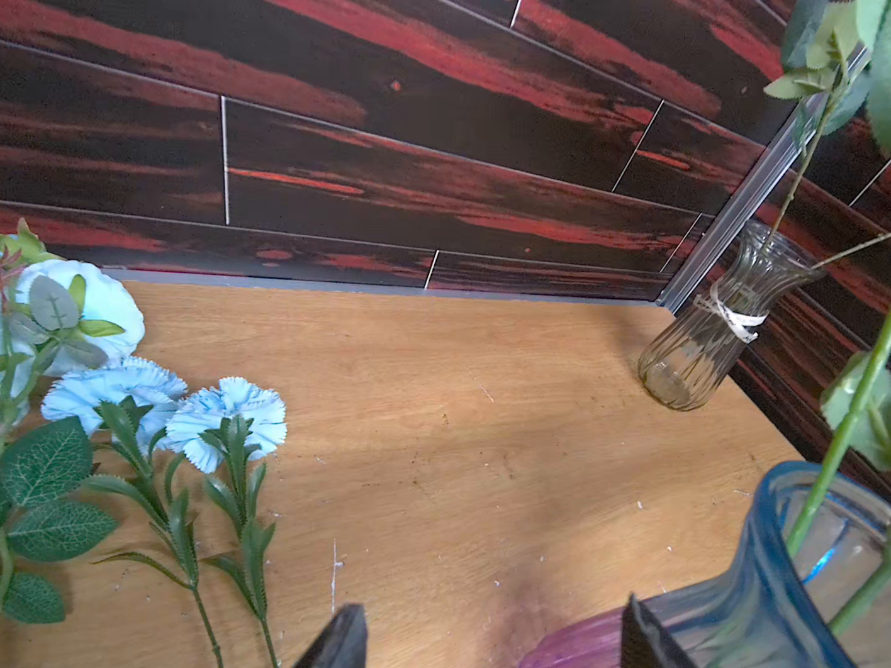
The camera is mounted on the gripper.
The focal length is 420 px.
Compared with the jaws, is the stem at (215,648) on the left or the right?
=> Going by the photo, left.
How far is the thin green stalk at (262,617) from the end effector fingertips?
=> Estimated at 21.3 centimeters.
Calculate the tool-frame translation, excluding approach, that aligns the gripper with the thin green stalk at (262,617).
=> The gripper should go 12.9 centimeters left and 13.7 centimeters down.
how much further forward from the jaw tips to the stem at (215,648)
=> Around 8.3 centimeters forward.
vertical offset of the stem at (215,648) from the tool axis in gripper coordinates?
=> The TCP, moving up or down in the gripper's own frame to center on the stem at (215,648), needs to go 13.9 centimeters down.
